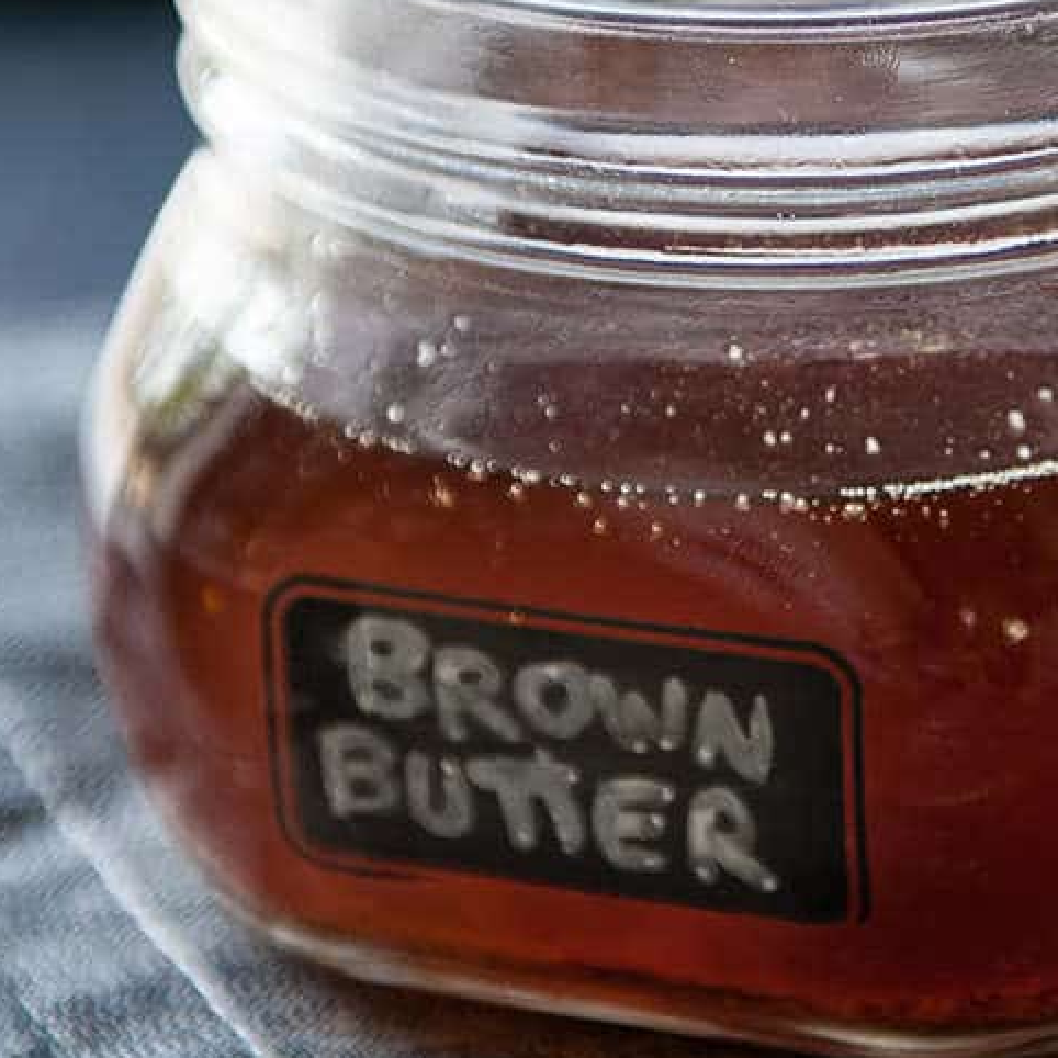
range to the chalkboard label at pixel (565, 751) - 0.297 m
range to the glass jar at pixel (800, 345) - 0.295 m
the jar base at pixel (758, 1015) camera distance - 0.304 m
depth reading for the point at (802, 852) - 0.295 m
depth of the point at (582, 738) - 0.297 m
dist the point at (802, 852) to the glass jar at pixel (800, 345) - 0.028 m
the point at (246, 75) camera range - 0.308 m
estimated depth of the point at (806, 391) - 0.293 m
